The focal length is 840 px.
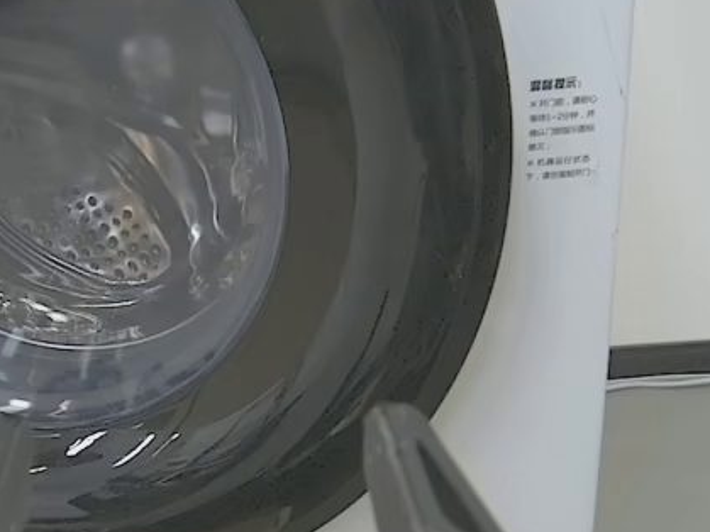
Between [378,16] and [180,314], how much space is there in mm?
182

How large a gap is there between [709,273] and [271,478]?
62.6 cm

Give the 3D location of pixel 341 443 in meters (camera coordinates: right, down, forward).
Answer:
(-0.006, 0.086, 0.407)

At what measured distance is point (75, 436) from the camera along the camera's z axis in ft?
1.401

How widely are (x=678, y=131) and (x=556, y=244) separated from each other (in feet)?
1.649

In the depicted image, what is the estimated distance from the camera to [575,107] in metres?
0.369

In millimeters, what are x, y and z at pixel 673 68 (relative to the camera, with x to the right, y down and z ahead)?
(277, -174, 812)

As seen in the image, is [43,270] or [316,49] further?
[43,270]

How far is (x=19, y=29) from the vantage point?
1.310ft

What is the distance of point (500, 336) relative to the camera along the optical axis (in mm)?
412

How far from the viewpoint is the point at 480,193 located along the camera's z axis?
1.175ft

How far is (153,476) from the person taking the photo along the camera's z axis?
0.421 m

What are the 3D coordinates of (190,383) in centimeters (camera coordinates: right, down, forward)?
(-8.0, 5.8, 40.5)

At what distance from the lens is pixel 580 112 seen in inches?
14.59

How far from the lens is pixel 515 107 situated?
369 mm

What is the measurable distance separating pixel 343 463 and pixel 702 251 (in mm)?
597

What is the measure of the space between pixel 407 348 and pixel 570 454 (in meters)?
0.112

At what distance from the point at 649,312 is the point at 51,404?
2.186 feet

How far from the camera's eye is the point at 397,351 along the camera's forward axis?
38.8 centimetres
